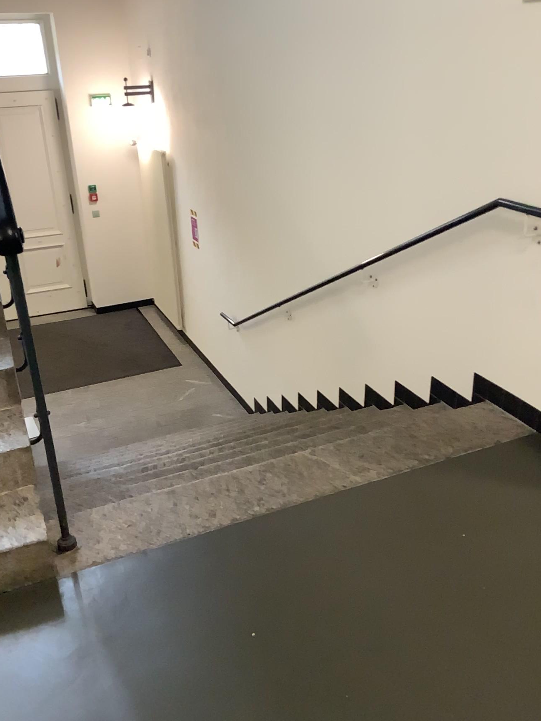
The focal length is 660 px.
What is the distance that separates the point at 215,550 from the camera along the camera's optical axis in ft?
7.00

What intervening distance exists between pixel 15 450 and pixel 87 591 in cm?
54

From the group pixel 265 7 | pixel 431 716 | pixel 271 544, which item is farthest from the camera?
pixel 265 7

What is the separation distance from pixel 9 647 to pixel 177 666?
468 millimetres

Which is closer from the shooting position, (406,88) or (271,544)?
(271,544)

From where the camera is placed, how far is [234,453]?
3.11 meters

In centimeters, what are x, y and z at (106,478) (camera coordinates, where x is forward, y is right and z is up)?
(293, -73, -52)

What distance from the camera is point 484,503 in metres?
2.31

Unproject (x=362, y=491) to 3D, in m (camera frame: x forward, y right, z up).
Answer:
(2.41, 0.33, -0.47)

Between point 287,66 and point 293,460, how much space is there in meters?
2.63

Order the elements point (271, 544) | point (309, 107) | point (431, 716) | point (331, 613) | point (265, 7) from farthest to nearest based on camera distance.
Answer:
point (265, 7) → point (309, 107) → point (271, 544) → point (331, 613) → point (431, 716)

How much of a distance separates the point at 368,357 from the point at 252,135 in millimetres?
1944

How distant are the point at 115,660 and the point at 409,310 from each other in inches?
88.5

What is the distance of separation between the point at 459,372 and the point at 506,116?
1.16 meters

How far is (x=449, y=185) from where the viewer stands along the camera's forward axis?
2896mm

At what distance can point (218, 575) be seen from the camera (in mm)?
2030

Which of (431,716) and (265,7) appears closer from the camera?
(431,716)

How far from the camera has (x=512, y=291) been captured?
2.68 meters

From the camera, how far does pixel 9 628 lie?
1855 mm

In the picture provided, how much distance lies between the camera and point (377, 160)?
335 centimetres

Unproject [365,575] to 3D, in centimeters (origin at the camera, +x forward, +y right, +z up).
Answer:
(202, 29, -65)

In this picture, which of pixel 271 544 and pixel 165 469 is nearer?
pixel 271 544

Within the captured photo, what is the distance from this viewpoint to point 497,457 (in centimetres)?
257
